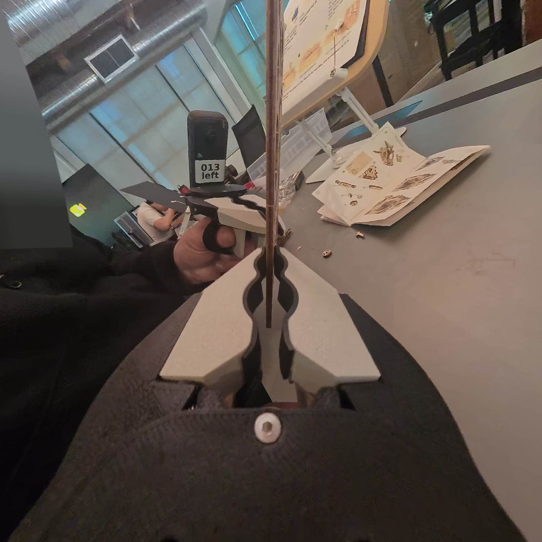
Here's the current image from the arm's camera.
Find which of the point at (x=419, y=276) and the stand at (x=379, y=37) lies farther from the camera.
stand at (x=379, y=37)
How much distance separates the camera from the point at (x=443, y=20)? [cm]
142
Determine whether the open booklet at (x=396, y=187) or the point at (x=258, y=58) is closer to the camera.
open booklet at (x=396, y=187)
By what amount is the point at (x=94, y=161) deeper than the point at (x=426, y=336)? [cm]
415
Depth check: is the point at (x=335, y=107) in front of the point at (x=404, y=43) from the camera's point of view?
No
